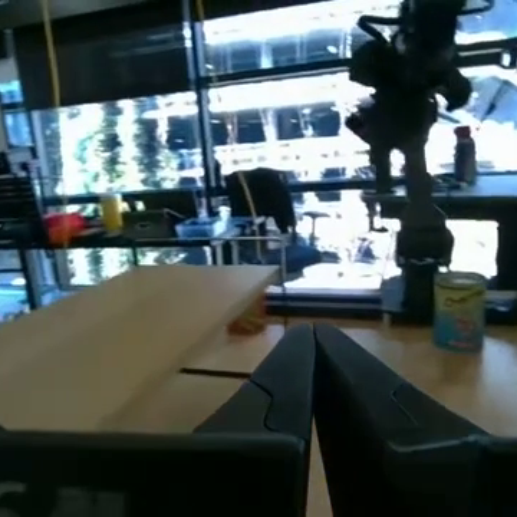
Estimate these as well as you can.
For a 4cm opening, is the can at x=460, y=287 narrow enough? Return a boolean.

False

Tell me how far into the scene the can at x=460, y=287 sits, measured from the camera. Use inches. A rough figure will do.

I'd estimate 24in.

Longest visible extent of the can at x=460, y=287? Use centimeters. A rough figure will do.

Somewhere around 11cm.

